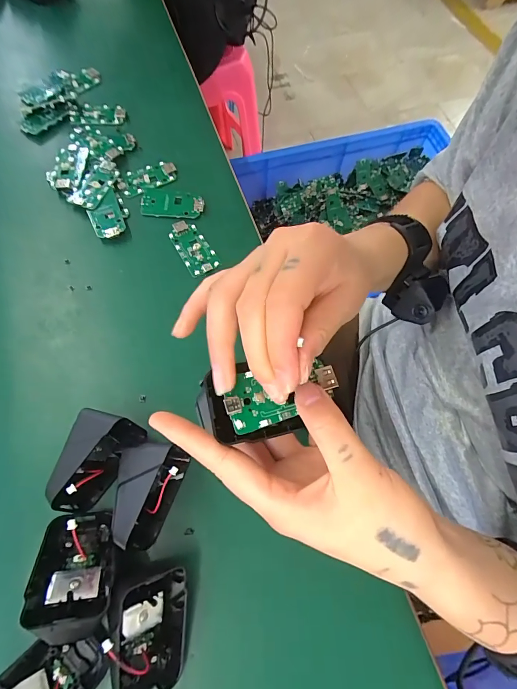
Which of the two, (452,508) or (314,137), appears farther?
(314,137)

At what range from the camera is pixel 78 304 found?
0.323 metres

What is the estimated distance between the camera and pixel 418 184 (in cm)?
36.3

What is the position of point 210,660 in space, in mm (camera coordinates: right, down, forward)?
(-31, 206, 232)

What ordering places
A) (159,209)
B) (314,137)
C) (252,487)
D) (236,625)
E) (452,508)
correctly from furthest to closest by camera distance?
(314,137)
(159,209)
(452,508)
(236,625)
(252,487)

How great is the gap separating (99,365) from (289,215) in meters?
0.636

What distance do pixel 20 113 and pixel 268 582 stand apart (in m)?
0.552

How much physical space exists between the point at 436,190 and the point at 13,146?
0.460 metres

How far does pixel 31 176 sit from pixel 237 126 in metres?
1.138

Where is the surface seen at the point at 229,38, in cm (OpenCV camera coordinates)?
(-6.9, -71.8, 83.5)

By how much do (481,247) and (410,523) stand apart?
182mm

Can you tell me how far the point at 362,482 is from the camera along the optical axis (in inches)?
6.66

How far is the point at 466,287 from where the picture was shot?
9.97 inches

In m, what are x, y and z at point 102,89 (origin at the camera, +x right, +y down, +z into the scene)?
(-0.196, -0.319, 0.446)

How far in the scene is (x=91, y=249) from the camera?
34.9cm

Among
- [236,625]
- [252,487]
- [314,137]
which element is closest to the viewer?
[252,487]

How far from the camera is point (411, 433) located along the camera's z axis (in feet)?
1.112

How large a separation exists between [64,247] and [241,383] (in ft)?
0.870

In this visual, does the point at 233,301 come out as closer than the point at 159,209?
Yes

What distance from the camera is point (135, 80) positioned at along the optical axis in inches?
19.76

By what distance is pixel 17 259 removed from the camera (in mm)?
344

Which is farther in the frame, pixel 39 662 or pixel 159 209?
pixel 159 209

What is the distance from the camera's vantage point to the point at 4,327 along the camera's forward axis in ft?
1.013
